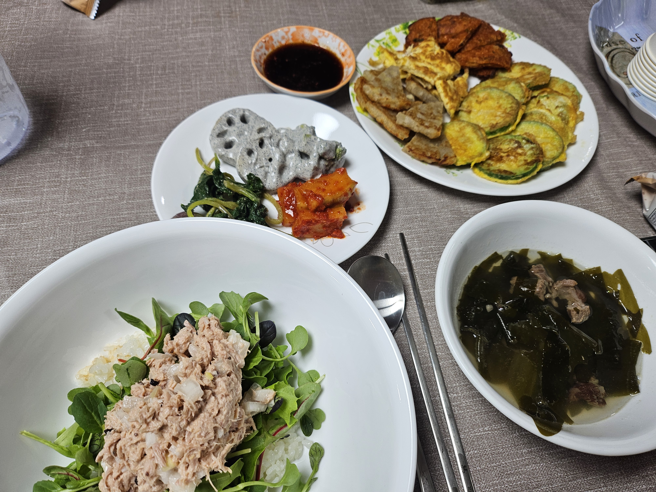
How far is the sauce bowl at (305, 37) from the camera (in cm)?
39.5
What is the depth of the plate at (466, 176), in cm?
40.7
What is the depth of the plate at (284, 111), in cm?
33.9
